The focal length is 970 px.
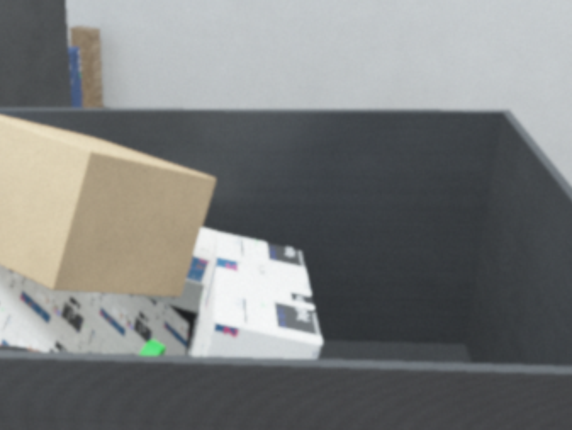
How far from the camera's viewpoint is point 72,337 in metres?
0.663

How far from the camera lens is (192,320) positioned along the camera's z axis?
0.890 m

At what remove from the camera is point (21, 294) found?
0.644m

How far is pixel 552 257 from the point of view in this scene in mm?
688

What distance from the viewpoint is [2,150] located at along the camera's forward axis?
0.606 m

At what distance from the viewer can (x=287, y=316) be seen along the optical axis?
57.2 centimetres

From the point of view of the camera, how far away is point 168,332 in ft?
2.636

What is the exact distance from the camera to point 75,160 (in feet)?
1.881
